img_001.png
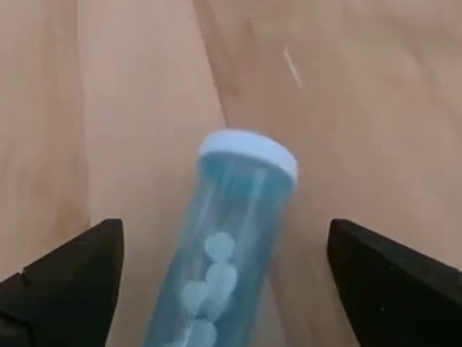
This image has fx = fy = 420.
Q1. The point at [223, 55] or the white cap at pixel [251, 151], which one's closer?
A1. The white cap at pixel [251, 151]

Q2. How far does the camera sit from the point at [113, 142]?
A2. Approximately 133 mm

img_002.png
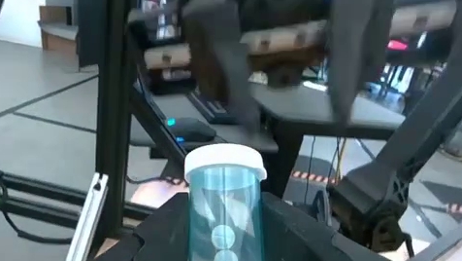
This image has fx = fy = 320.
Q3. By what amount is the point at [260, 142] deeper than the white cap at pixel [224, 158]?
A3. Approximately 658 mm

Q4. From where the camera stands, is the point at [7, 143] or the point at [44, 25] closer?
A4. The point at [7, 143]

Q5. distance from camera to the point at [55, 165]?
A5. Approximately 2053 mm

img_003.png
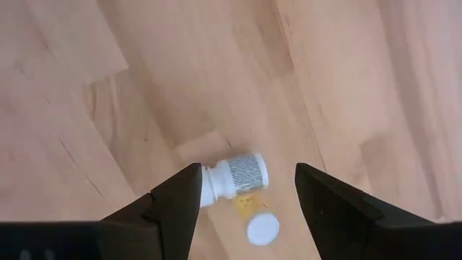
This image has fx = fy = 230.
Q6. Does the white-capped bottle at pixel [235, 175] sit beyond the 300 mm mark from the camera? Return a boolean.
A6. False

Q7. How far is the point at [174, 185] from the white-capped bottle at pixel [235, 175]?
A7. Approximately 121 mm

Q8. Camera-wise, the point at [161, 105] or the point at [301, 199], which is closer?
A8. The point at [301, 199]

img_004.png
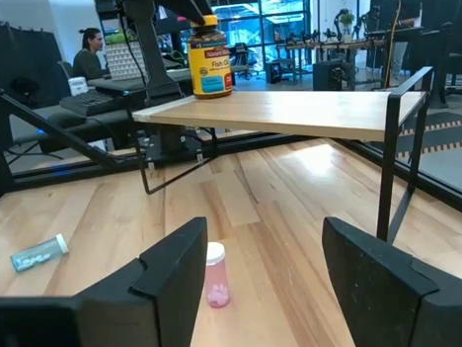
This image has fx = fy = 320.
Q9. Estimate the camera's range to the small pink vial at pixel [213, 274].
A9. Approximately 297 mm

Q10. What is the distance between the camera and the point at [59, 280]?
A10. Approximately 386 mm

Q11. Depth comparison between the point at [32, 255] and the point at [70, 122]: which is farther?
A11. The point at [70, 122]

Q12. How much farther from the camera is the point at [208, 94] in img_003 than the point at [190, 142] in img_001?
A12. 80 mm

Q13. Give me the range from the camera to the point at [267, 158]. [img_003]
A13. Approximately 234 mm

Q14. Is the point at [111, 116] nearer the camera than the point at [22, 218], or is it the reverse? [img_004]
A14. The point at [22, 218]

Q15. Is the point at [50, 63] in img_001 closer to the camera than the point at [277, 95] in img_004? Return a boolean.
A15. True

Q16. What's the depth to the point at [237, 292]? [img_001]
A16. Approximately 100 mm

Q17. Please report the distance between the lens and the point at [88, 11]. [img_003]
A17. Approximately 182 mm

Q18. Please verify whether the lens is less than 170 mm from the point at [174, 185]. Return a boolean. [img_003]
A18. True

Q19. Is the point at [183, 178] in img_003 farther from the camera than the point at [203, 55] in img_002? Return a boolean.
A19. False

